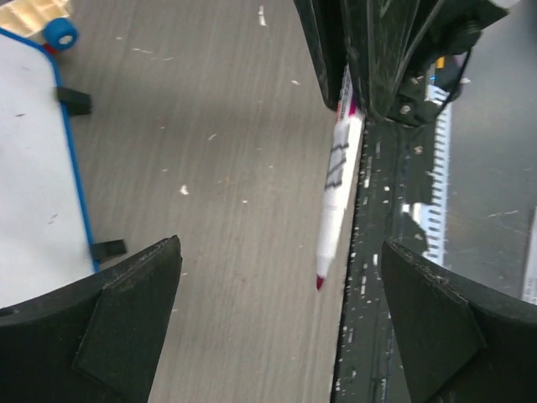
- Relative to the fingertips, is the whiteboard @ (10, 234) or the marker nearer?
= marker
